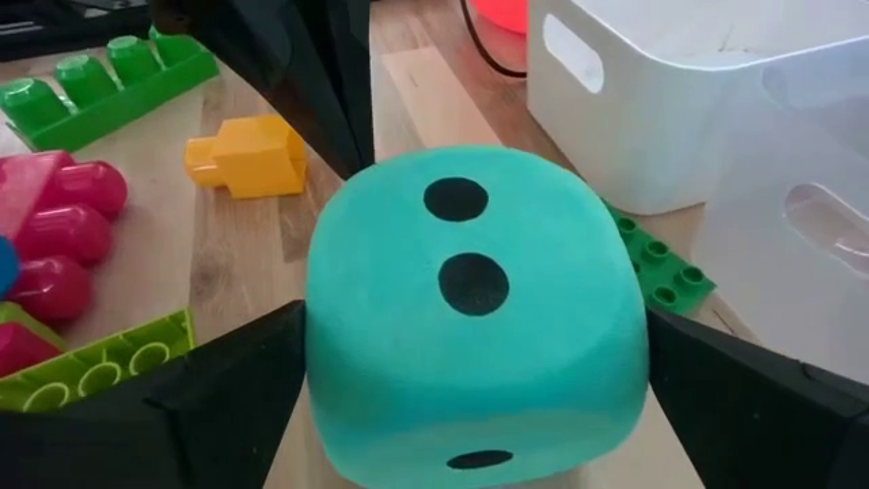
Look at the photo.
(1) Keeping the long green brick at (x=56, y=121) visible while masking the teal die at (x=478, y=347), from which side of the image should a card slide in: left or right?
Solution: right
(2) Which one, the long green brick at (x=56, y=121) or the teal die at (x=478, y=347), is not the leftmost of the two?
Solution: the teal die
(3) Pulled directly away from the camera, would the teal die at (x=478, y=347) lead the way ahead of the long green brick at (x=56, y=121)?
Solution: no
